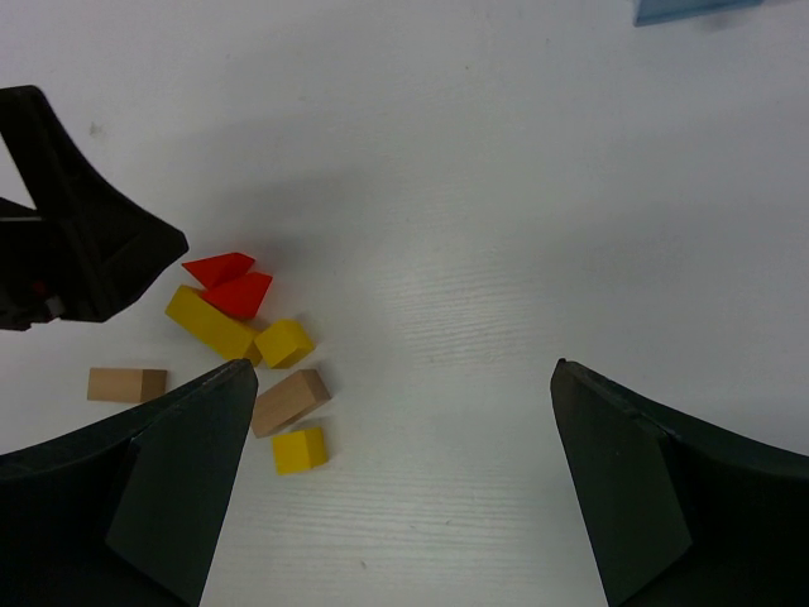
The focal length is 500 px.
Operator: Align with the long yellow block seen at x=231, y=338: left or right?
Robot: Left
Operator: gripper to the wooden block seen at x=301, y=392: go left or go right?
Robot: Left
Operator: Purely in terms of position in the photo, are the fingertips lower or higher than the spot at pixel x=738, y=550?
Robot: Higher
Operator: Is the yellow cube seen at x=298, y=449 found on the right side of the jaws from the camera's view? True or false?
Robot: False
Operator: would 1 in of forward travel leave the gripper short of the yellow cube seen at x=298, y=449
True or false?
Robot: True
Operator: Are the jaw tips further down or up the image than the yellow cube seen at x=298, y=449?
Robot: Up
